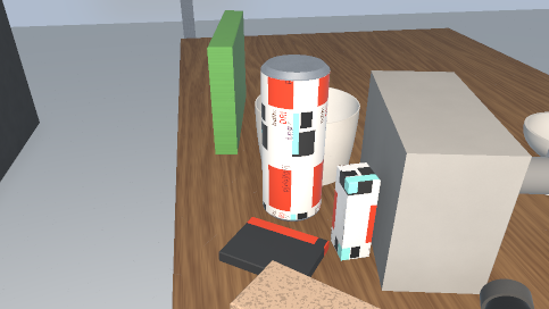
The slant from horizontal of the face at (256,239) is 0°.
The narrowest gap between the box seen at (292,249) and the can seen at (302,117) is 1.4 centimeters.
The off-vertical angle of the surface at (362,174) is 90°.
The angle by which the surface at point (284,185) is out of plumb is 0°.
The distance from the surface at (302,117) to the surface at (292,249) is 10.1 centimeters.
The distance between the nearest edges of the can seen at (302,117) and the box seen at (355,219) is 3.1 centimeters.
